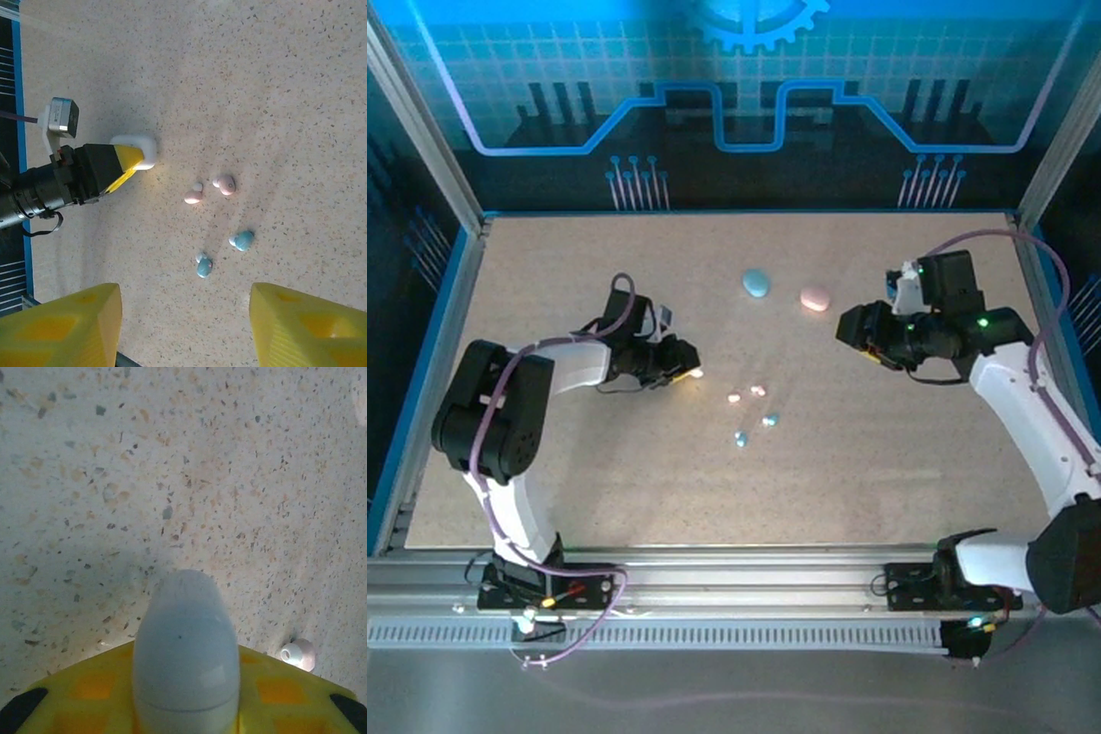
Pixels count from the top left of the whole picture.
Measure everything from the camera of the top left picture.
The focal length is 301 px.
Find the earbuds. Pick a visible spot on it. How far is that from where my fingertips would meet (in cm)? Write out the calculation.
Where the fingertips would meet: pixel (185, 297), depth ≈ 9.3 cm
Earbuds: pixel (225, 184), depth ≈ 31.2 cm
Ahead = object depth - fingertip depth = 31.2 - 9.3 = 21.9 cm
Right of the fingertips ≈ 4.5 cm
Down from the fingertips ≈ -3.7 cm
Distance = √(ahead² + right² + down²) = √(21.9² + 4.5² + (-3.7)²) = 22.7 cm
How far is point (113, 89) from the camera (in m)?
0.460
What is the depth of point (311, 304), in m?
0.073
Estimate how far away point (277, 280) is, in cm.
29.2
